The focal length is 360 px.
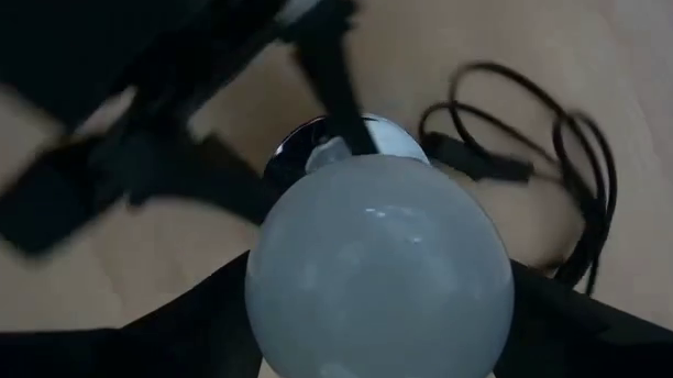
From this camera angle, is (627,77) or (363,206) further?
(627,77)

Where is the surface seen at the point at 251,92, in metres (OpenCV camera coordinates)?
(-0.051, -0.057, 0.214)

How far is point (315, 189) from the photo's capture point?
0.257ft

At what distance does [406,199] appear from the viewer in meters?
0.073

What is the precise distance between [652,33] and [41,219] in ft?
1.089

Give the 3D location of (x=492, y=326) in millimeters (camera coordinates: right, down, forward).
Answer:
(32, 28, 73)

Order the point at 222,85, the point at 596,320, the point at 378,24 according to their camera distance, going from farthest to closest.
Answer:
the point at 378,24
the point at 222,85
the point at 596,320

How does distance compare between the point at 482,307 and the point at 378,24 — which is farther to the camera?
the point at 378,24

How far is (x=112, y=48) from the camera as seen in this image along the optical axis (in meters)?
0.071

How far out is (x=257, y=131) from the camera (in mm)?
216

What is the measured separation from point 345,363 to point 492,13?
222 mm

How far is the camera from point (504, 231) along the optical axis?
0.750ft

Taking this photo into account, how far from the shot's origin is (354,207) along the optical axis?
0.073 metres

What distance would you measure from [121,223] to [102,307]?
0.184 feet

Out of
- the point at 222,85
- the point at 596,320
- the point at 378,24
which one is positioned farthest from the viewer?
the point at 378,24

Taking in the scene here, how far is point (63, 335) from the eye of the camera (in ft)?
0.116

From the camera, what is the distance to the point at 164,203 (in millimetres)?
219

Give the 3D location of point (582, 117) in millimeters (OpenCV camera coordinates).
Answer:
(155, -45, 224)

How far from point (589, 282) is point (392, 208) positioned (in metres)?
0.231

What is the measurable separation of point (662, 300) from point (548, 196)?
109 millimetres

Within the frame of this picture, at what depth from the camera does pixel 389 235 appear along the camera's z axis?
7.1 cm

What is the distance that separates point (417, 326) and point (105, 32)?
84 millimetres

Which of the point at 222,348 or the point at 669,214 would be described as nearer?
the point at 222,348
